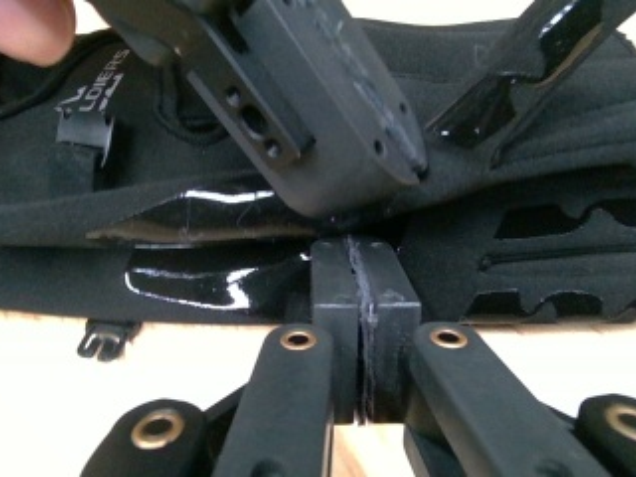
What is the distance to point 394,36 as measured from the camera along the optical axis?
0.151 metres

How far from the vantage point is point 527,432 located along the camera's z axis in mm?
50

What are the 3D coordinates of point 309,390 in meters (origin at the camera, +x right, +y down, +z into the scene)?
(-0.001, 0.020, 0.057)

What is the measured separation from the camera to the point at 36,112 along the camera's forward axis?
156mm

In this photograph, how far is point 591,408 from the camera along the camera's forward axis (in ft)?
0.183

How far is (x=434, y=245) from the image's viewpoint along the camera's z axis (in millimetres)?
127

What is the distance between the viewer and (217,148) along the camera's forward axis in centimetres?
14.4

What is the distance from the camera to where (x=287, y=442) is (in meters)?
0.049

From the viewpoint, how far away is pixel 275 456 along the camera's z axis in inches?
1.85

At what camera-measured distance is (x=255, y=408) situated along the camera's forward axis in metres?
0.054

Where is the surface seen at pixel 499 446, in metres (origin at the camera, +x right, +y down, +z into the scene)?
(0.020, 0.023, 0.048)
